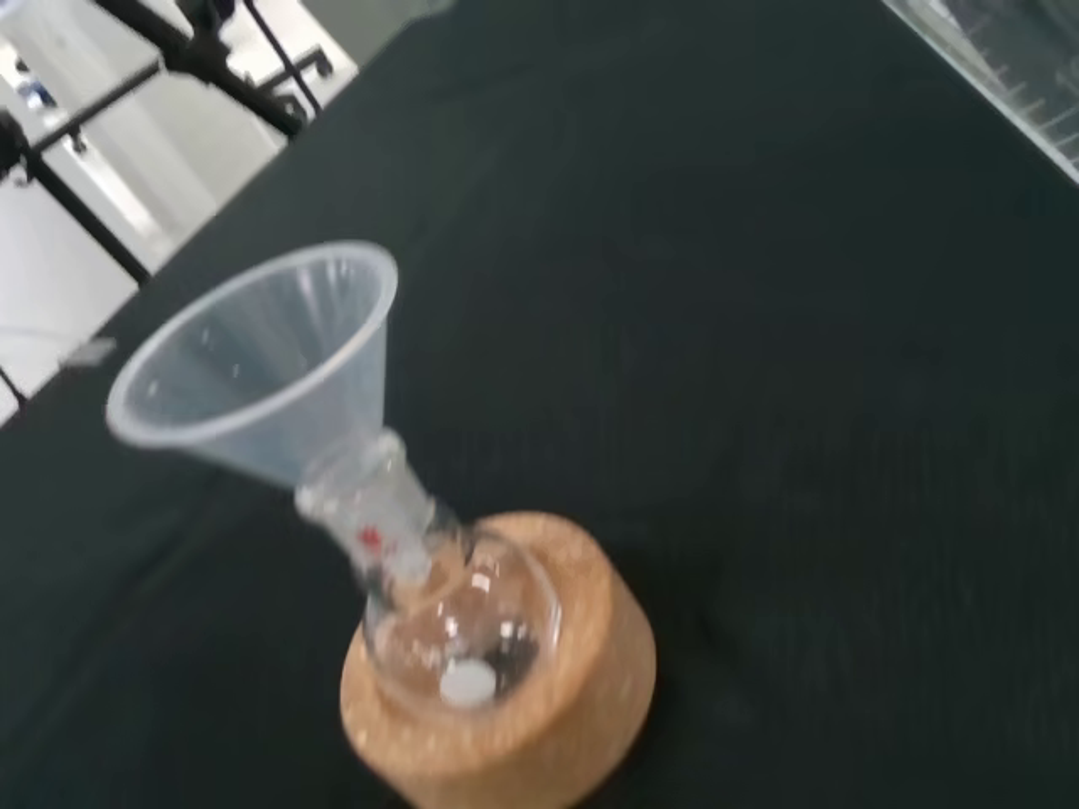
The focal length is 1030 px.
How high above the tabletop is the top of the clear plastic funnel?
~132 mm
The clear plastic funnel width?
~53 mm
